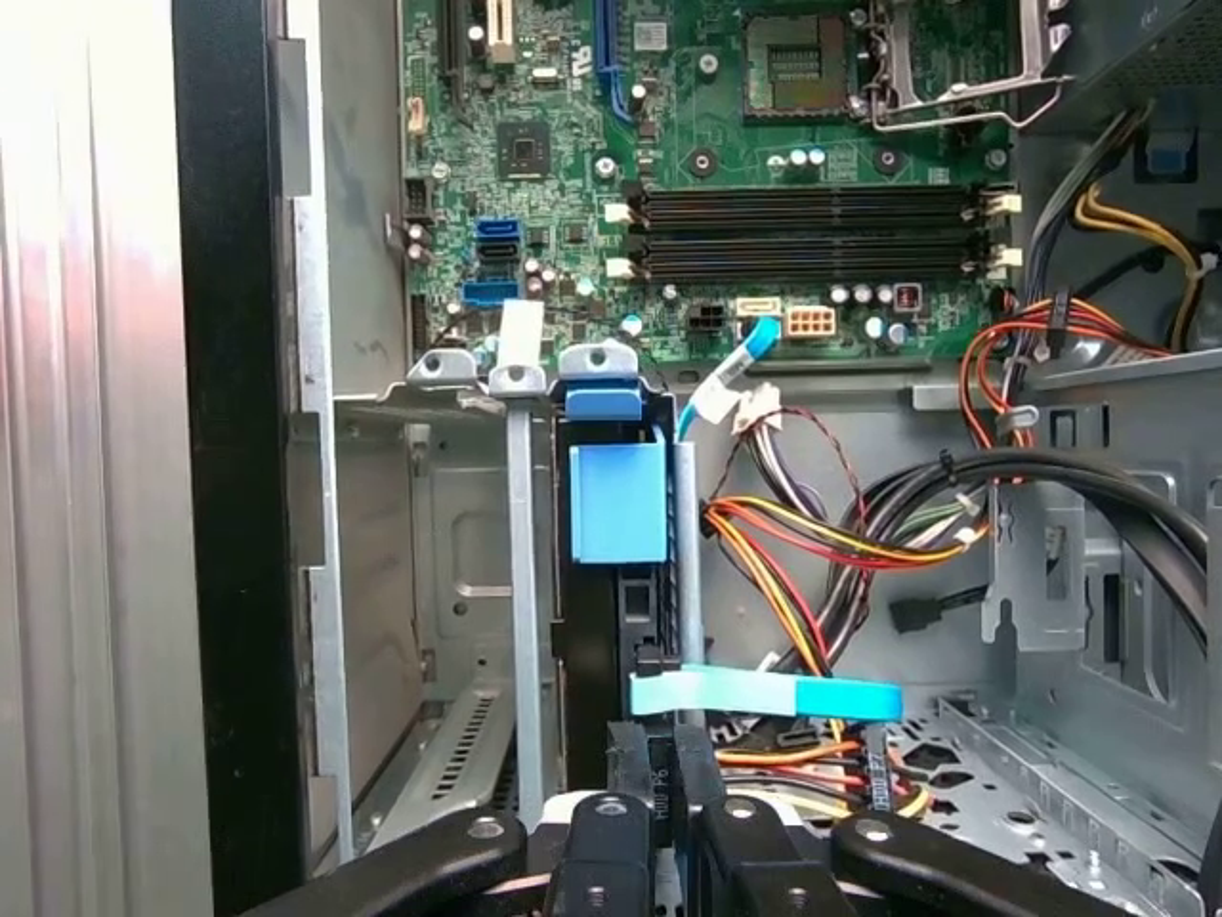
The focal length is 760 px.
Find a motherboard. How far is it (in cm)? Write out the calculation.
Pixel: (669, 170)
Endpoints: (405, 184), (1005, 184)
Size in the image = 1005 - 405 = 600 px
Real size: about 23.7 cm
Distance from the camera = focal length * real size / size in the image = 760 * 23.7 / 600 = 30.0 cm
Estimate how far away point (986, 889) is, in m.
0.091
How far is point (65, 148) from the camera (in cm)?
31.8
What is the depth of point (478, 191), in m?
0.301
